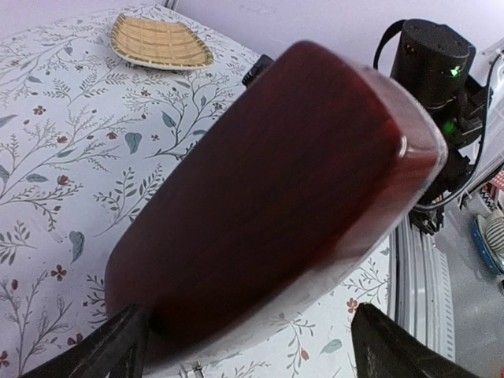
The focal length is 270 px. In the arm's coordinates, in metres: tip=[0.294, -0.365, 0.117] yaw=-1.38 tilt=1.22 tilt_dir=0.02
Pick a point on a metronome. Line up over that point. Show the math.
Metronome: pixel (268, 197)
Going straight down, the gripper lands at: (185, 349)
Offset right in the picture ≈ -0.016 m (measured parallel to the ground, though from here the point appears right of the landing spot)
Offset up in the picture ≈ 0.020 m
Picture right, in the arm's axes = (cos(yaw), sin(yaw)) = (cos(-1.38), sin(-1.38)) = (0.190, -0.982)
Picture up, in the arm's axes = (-sin(yaw), cos(yaw)) = (0.982, 0.190)
Move = offset right * picture right + offset up * picture up = -0.016 * (0.190, -0.982) + 0.020 * (0.982, 0.190) = (0.017, 0.020) m
New position = tip + move = (0.294, -0.365) + (0.017, 0.020) = (0.311, -0.345) m
Distance to move = sqrt(0.017^2 + 0.020^2) = 0.026 m
Lined up before the move (within 0.02 m)? 0.026 >= 0.02, so no
